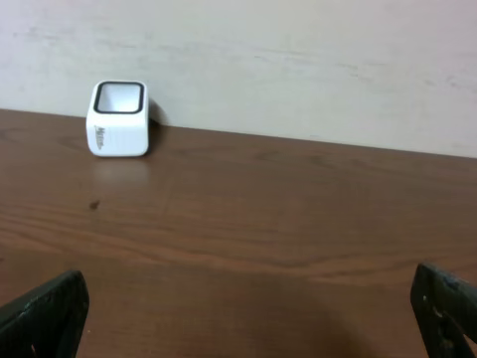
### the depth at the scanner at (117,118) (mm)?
The depth is 461 millimetres.

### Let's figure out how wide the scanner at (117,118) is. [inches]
Best guess: 3.4 inches.

